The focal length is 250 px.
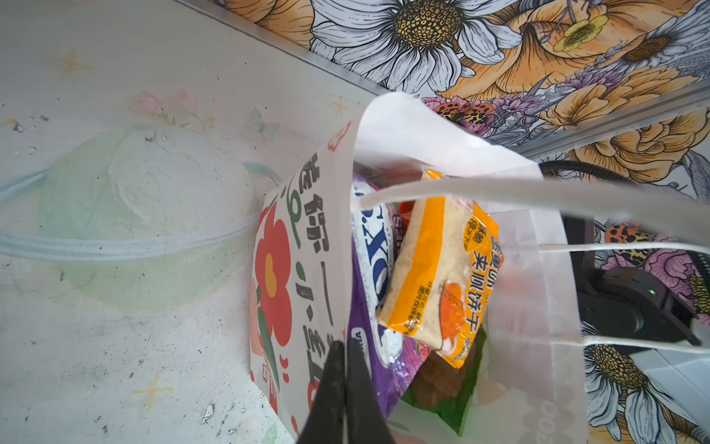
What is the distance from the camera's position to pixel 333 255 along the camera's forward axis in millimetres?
102

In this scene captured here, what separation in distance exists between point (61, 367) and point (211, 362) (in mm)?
120

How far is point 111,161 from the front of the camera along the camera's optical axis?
0.861ft

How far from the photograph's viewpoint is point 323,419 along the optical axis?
0.203 ft

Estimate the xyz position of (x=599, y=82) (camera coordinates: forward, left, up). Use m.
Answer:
(0.508, -0.517, 0.250)

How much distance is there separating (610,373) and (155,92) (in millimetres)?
1005

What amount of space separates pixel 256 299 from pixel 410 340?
0.496 feet

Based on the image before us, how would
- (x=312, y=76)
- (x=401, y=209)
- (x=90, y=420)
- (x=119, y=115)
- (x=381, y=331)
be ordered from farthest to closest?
(x=312, y=76), (x=119, y=115), (x=90, y=420), (x=401, y=209), (x=381, y=331)

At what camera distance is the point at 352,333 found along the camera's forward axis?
121 mm

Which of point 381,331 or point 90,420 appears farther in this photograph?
point 90,420

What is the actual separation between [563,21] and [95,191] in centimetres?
65.9

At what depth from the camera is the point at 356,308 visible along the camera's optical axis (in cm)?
12.4

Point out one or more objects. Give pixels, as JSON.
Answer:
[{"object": "clear bowl", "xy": [141, 215]}]

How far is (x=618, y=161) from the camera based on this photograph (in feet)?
1.995

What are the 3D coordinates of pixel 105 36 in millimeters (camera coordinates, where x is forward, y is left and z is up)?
(278, 269, 186)

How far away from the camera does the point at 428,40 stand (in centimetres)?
41.9

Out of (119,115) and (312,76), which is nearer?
(119,115)

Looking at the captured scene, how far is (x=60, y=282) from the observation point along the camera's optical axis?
22.9 cm
